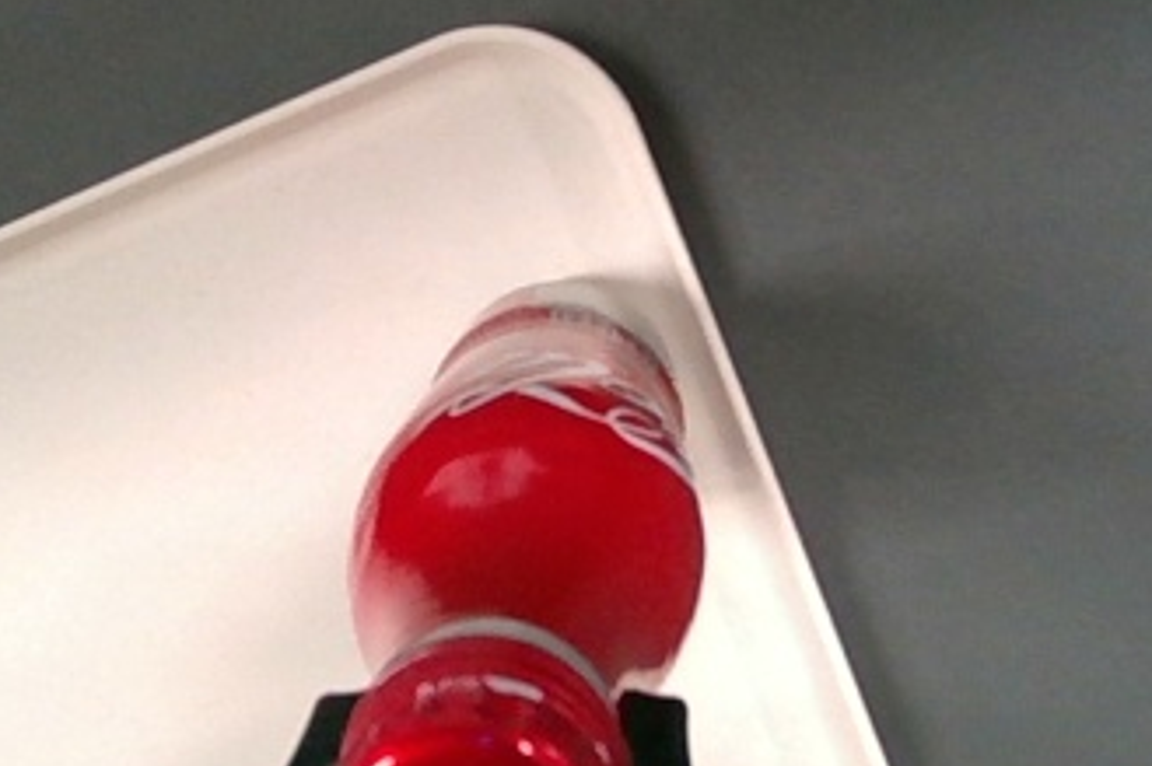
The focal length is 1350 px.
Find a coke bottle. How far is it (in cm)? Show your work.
Position in the image: (530, 536)
Opposite edges: (351, 582), (659, 677)
Apparent span = √((659 − 351)² + (677 − 582)²) = 322 px
True span ≈ 4.1 cm
Distance from the camera = focal length × true span ÷ apparent span = 1350 × 4.1 ÷ 322 = 17.2 cm
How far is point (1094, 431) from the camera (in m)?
0.288
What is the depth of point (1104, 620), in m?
0.290
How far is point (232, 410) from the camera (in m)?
0.312
